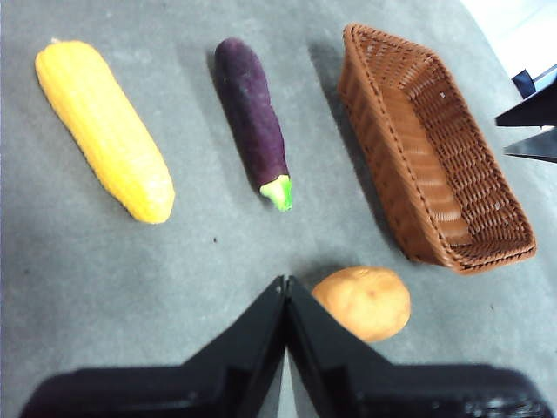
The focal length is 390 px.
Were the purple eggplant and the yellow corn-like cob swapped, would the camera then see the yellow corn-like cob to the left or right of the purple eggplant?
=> right
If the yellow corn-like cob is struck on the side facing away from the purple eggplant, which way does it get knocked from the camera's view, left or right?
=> right
